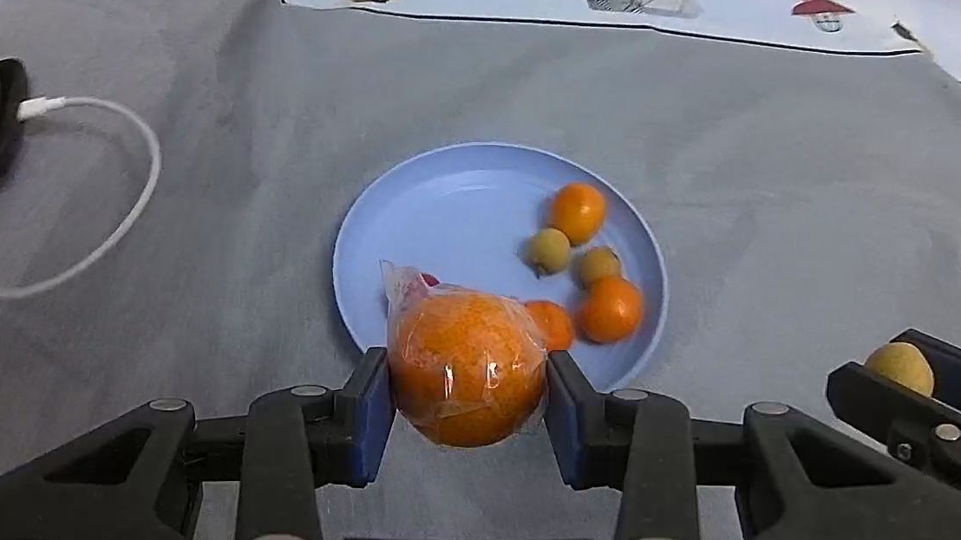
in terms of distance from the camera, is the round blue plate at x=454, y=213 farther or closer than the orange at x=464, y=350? farther
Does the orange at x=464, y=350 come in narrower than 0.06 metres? yes
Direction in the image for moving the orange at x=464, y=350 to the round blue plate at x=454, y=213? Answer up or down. up
